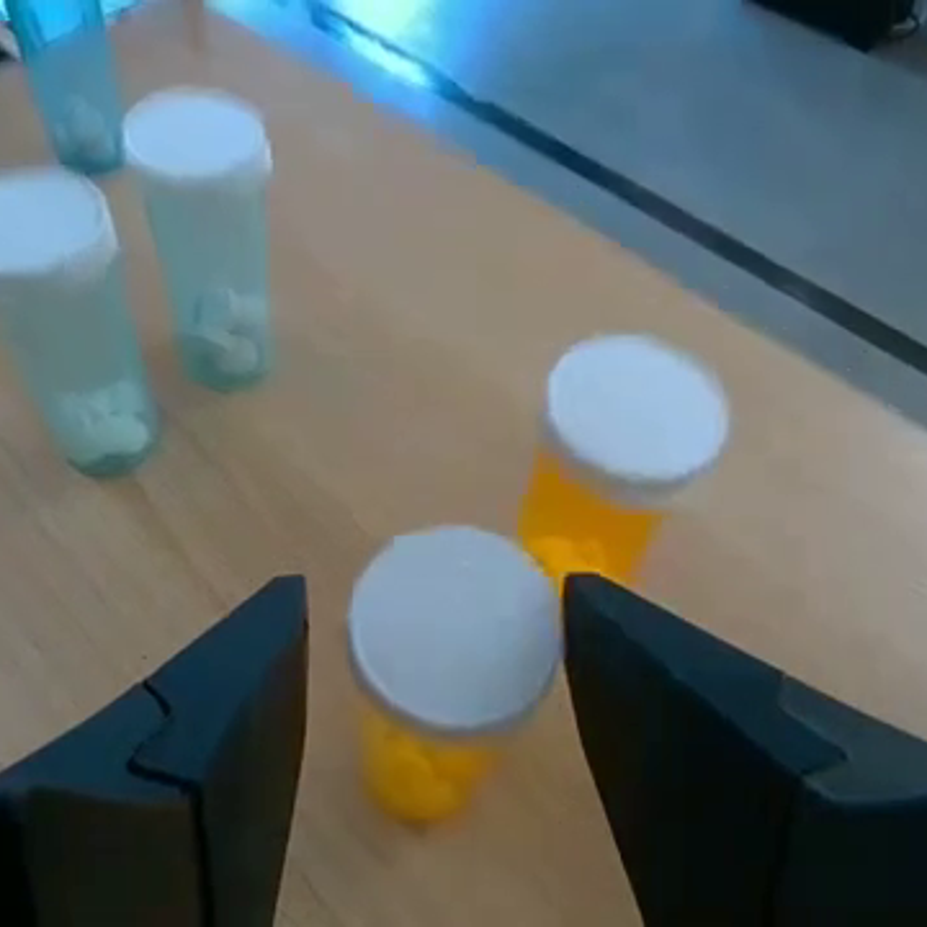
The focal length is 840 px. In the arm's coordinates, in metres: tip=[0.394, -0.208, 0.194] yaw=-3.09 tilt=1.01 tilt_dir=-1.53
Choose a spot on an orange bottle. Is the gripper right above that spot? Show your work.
Orange bottle: pixel (449, 642)
Spot straight below the gripper: (451, 607)
Error right in the image ~ -0.001 m
Error up in the image ~ -0.008 m
Image right, in the arm's axes = (cos(yaw), sin(yaw)) = (cos(-3.09), sin(-3.09)) = (-0.999, -0.052)
Image up, in the arm's axes = (-sin(yaw), cos(yaw)) = (0.052, -0.999)
Move = error right * image right + error up * image up = -0.001 * (-0.999, -0.052) + (-0.008) * (0.052, -0.999) = (0.001, 0.008) m
Target = tip + move = (0.394, -0.208) + (0.001, 0.008) = (0.395, -0.200) m
Length of the move = sqrt(0.001**2 + 0.008**2) = 0.008 m
Lined up (within 0.02 m)? 0.008 < 0.02, so yes
